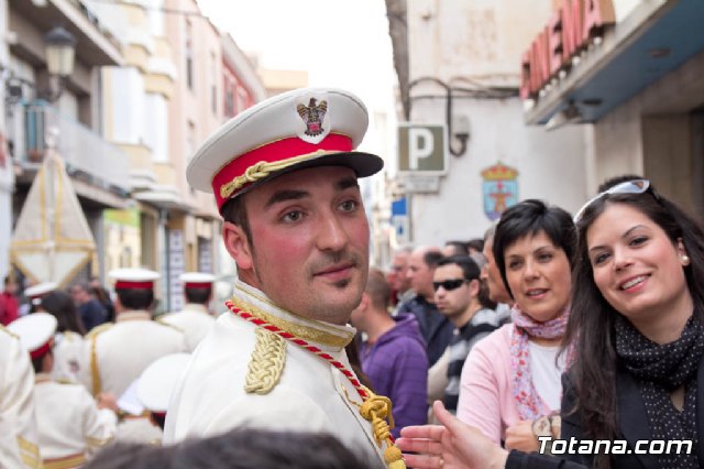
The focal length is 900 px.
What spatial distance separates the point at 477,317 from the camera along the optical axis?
15.7 ft

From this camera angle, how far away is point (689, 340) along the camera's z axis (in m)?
2.57

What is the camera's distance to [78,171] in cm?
1912

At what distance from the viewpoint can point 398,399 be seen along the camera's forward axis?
16.0 ft

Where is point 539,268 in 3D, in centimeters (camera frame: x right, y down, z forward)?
(74, 13, 354)

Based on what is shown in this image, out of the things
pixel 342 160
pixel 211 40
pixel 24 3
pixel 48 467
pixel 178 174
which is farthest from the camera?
pixel 211 40

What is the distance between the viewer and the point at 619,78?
888cm

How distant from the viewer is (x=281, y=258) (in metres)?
2.10

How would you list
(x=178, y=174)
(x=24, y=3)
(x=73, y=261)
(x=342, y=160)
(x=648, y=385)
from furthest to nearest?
(x=178, y=174) > (x=24, y=3) > (x=73, y=261) > (x=648, y=385) > (x=342, y=160)

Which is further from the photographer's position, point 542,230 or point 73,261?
point 73,261

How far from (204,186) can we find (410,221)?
15.0 meters

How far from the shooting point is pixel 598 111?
424 inches

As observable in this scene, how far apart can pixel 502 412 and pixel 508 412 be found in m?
0.03

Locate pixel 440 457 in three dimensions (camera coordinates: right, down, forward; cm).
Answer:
(24, 60, 243)

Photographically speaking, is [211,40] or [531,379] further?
[211,40]

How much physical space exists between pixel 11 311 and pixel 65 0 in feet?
30.7

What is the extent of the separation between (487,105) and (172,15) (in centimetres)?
2023

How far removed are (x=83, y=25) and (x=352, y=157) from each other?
18.9m

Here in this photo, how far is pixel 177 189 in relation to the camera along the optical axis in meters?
29.7

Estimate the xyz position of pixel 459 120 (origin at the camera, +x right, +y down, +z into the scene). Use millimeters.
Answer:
(1639, -1740, 13789)

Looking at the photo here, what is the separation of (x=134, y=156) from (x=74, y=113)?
12.0 feet

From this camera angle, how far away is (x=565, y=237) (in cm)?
360
